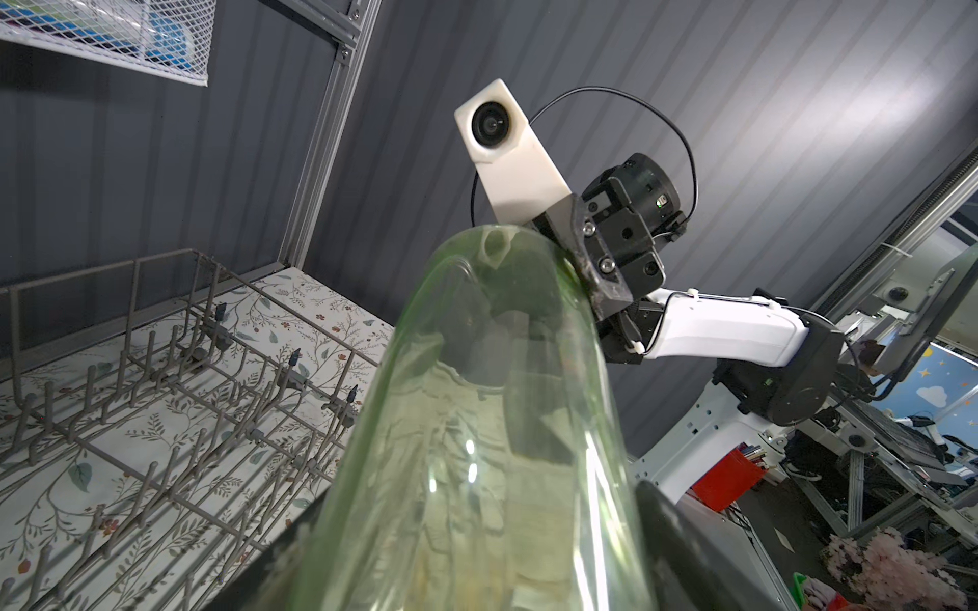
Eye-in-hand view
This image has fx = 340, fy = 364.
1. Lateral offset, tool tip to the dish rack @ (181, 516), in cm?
30.9 centimetres left.
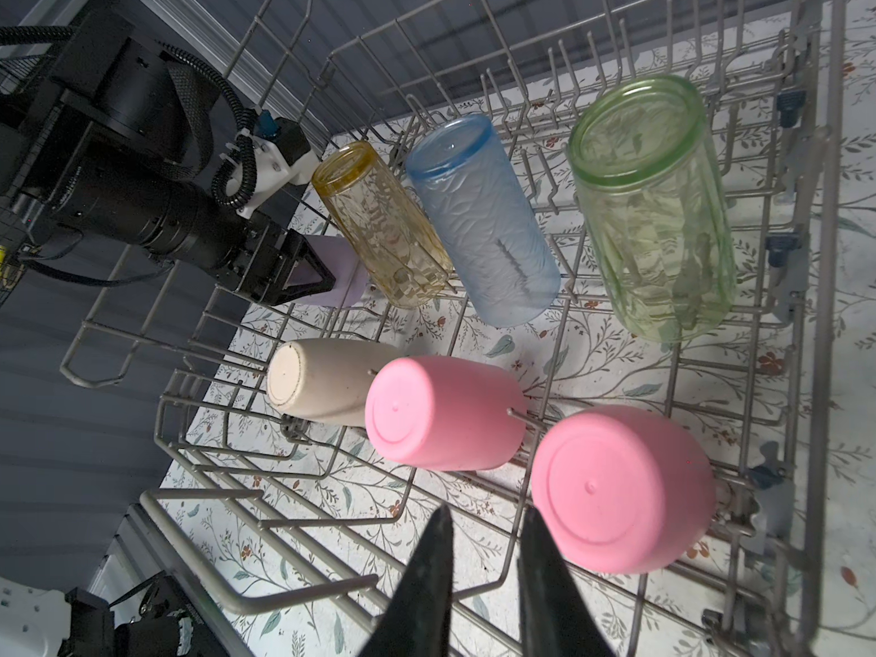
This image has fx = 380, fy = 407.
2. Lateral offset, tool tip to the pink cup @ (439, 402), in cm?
3.0 centimetres left.
